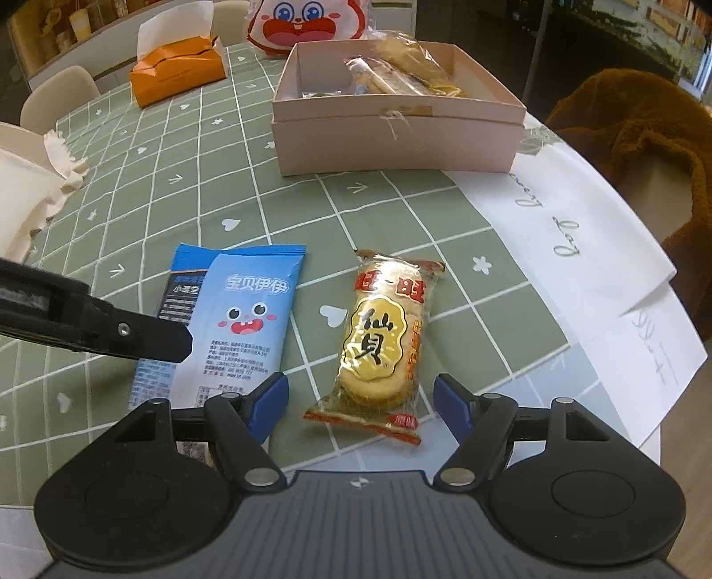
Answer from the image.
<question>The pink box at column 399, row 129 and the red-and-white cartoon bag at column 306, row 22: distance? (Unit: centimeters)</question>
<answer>roughly 37.4 cm</answer>
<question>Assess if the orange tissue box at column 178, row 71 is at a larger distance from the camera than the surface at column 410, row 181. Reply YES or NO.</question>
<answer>YES</answer>
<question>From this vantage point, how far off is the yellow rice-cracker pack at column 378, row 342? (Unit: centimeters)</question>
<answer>15.6 cm.</answer>
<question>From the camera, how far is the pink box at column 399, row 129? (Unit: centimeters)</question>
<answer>It's 22.7 cm away.</answer>
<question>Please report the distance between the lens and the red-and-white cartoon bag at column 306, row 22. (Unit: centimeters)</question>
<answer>Depth: 38.8 cm.</answer>
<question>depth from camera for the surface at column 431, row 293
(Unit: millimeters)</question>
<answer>Depth: 189 mm.</answer>
